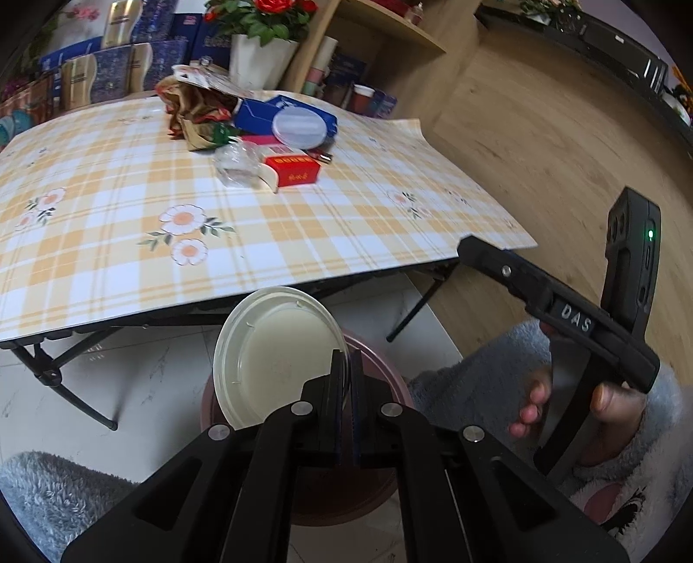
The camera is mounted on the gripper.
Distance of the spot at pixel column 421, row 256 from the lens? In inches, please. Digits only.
10.5
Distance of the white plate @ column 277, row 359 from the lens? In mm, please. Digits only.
136
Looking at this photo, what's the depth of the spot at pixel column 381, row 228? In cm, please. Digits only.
27.4
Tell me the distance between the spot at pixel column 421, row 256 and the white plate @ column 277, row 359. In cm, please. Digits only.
18.8
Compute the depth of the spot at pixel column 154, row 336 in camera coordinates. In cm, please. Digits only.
55.0
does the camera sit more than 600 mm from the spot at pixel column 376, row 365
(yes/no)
no
